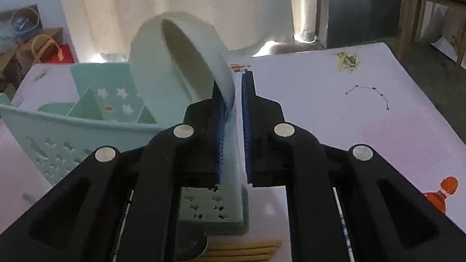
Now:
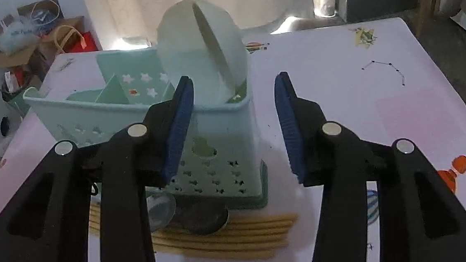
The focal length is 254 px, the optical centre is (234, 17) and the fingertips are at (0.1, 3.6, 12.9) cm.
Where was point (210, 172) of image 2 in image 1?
[188, 196]
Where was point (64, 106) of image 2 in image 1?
[36, 118]
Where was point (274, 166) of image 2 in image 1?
[255, 191]
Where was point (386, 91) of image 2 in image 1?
[370, 115]
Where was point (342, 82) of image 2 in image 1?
[325, 106]
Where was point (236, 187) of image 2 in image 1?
[215, 212]
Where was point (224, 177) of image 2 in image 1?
[203, 202]
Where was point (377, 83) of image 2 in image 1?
[361, 108]
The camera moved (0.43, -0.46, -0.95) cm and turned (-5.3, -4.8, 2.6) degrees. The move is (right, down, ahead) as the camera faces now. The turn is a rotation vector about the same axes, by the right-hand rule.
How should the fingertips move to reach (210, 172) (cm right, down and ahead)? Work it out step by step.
Same point in image 1: (188, 196)
Lens distortion: too large to triangulate
Depth ≈ 16.6 cm
Right of the camera ≈ -1.9 cm
Down from the camera ≈ 11.8 cm
Offset = (right, down, depth) − fingertips = (-1.9, 11.8, 16.6) − (0.1, 3.6, 12.9) = (-2.0, 8.2, 3.7) cm
Would the fingertips close on that exact spot? no
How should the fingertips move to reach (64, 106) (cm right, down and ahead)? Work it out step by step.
Same point in image 1: (36, 118)
Lens distortion: too large to triangulate
Depth ≈ 14.7 cm
Right of the camera ≈ -12.6 cm
Down from the camera ≈ 6.6 cm
Offset = (right, down, depth) − fingertips = (-12.6, 6.6, 14.7) − (0.1, 3.6, 12.9) = (-12.7, 3.0, 1.8) cm
Would the fingertips close on that exact spot? no
